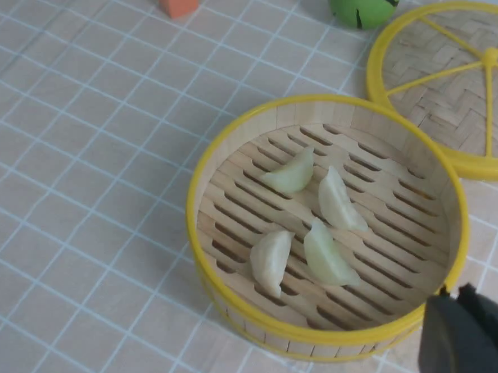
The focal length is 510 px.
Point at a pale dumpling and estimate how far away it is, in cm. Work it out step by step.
Location: (272, 249)
Opposite edges: (262, 287), (275, 231)
Size in the image = sqrt((275 - 262)**2 + (287 - 231)**2) = 57 px
Actual size ~ 4.7 cm
Distance = focal length * actual size / size in the image = 510 * 4.7 / 57 = 42.1 cm
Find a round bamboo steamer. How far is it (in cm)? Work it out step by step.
Location: (329, 323)
Opposite edges: (194, 258), (463, 194)
Size in the image = sqrt((463 - 194)**2 + (258 - 194)**2) = 277 px
Actual size ~ 21.7 cm
Distance = focal length * actual size / size in the image = 510 * 21.7 / 277 = 40.0 cm
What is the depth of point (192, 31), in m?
0.57
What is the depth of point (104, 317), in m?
0.43
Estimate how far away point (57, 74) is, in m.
0.55
